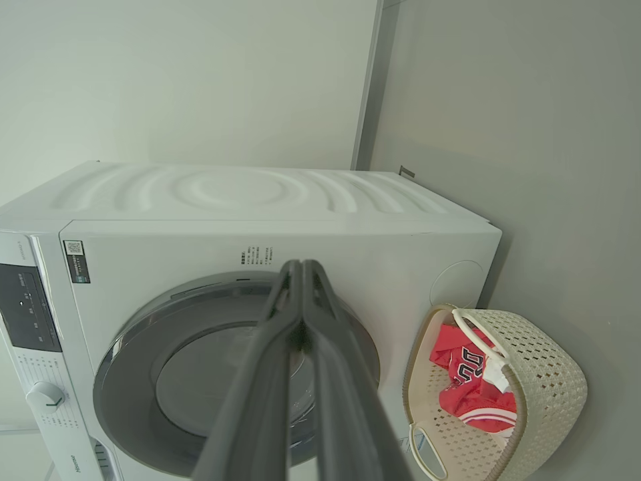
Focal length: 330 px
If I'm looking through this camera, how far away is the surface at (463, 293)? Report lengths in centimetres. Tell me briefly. Relative to the camera, the surface at (463, 293) sits at a depth of 60.0 centimetres.
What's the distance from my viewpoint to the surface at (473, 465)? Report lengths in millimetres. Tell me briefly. From the viewpoint of this photo, the surface at (473, 465) is 550 millimetres away.
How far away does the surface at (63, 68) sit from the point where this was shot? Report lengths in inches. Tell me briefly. The surface at (63, 68) lies at roughly 32.0 inches from the camera.
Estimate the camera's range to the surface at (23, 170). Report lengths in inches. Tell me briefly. The surface at (23, 170) appears at a camera distance of 34.6 inches.
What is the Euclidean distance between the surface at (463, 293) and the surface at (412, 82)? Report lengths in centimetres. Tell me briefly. distance from the surface at (463, 293) to the surface at (412, 82) is roughly 63.2 centimetres
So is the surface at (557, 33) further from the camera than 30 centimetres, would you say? Yes.
